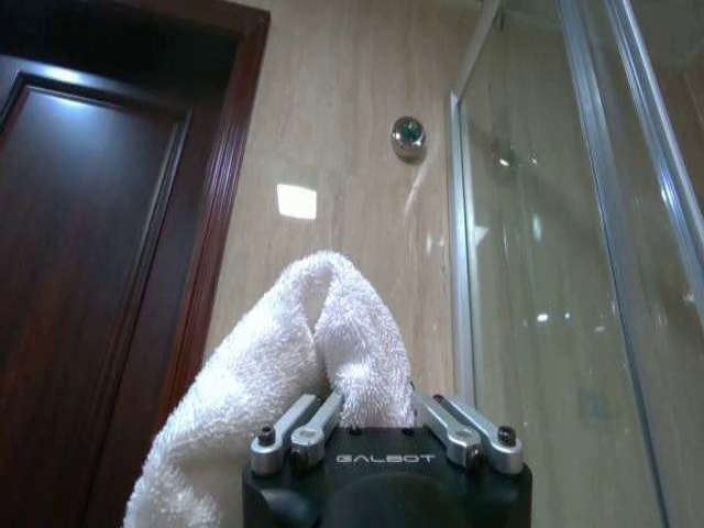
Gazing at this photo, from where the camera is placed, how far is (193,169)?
0.916 m

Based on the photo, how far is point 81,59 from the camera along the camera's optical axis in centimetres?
97.8

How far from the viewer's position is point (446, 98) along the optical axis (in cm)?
101.0

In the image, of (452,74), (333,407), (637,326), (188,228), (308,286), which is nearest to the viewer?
(333,407)

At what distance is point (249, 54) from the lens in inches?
37.16

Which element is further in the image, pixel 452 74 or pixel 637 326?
pixel 452 74

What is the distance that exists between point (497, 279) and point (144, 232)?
0.794 metres

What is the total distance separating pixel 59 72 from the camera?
95.3 centimetres

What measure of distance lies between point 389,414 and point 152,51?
1149 mm

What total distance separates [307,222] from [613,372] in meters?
0.594

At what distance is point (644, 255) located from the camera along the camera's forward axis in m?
0.380

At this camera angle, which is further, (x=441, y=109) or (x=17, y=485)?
(x=441, y=109)

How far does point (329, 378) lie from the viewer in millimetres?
171

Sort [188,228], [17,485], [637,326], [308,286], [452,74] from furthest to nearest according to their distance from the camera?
[452,74]
[188,228]
[17,485]
[637,326]
[308,286]

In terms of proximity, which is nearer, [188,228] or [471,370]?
[471,370]

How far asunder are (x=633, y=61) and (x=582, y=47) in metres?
0.076

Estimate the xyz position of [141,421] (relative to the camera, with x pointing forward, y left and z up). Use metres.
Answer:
(0.703, 0.426, -0.230)

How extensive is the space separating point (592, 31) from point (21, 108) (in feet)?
4.129

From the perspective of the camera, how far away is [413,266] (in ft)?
2.646

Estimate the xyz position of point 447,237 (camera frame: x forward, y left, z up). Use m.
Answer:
(0.849, -0.215, 0.054)

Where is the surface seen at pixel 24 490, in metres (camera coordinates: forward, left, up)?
(0.642, 0.599, -0.303)

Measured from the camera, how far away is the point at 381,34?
1.062 m

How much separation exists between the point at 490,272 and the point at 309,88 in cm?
58.1
